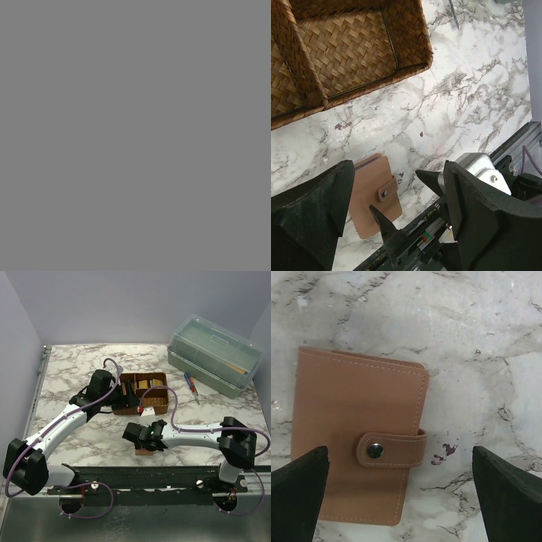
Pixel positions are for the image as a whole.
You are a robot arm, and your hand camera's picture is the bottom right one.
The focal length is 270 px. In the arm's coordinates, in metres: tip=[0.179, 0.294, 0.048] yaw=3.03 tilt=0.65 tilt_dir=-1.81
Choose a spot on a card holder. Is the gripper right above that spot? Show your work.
Card holder: at (357, 433)
Spot straight below the gripper: (398, 445)
Gap right in the image: about -0.024 m
Gap up in the image: about 0.008 m
Image right, in the arm's axes = (cos(yaw), sin(yaw)) = (cos(3.03), sin(3.03)) = (-0.994, 0.111)
Image up, in the arm's axes = (-sin(yaw), cos(yaw)) = (-0.111, -0.994)
Move = gap right * image right + gap up * image up = -0.024 * (-0.994, 0.111) + 0.008 * (-0.111, -0.994) = (0.023, -0.011) m
Goal = tip + move = (0.179, 0.294) + (0.023, -0.011) = (0.202, 0.283) m
Distance to move = sqrt(0.023^2 + (-0.011)^2) = 0.025 m
Lined up (within 0.02 m)? 0.025 >= 0.02, so no
